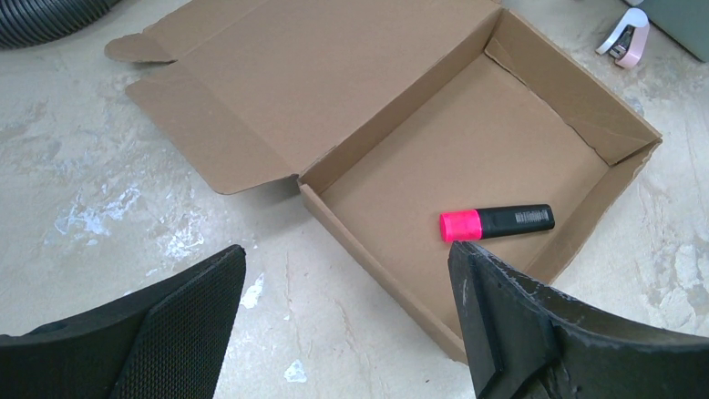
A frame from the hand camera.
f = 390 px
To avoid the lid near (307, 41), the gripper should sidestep right.
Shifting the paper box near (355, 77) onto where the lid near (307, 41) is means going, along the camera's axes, 0.046 metres left, 0.040 metres up and 0.023 metres forward.
